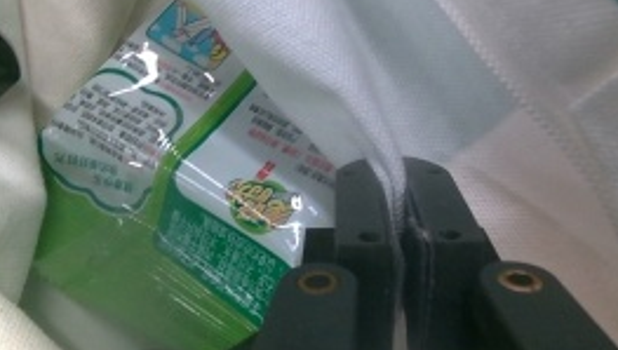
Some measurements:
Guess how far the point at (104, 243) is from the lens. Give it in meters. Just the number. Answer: 0.146
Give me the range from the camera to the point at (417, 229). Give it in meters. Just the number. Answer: 0.079
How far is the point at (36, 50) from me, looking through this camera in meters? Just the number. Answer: 0.176
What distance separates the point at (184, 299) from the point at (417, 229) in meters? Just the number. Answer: 0.078
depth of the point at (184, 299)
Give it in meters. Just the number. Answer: 0.135
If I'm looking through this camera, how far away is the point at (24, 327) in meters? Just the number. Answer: 0.098
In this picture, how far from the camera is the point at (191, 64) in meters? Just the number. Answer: 0.157
